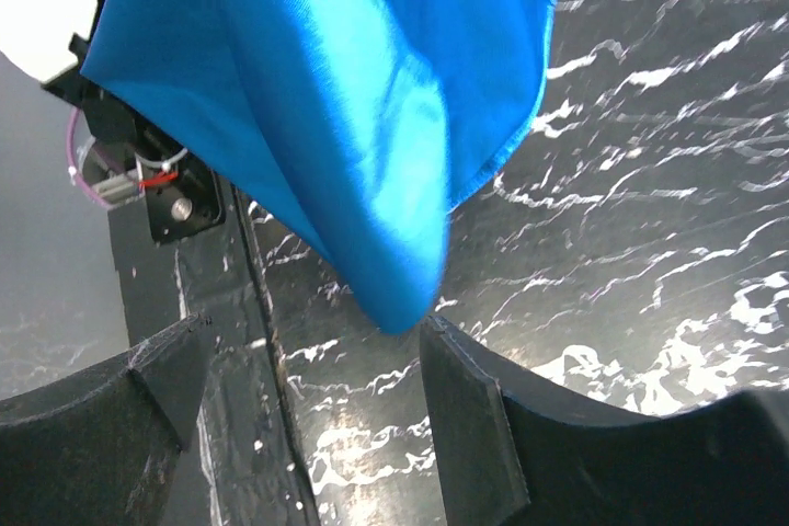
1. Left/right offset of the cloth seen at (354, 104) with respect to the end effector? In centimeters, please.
1.5 right
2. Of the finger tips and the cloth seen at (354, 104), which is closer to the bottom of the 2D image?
the finger tips
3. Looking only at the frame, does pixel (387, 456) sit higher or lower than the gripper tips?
lower
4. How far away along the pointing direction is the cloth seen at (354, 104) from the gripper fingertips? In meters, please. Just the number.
0.068
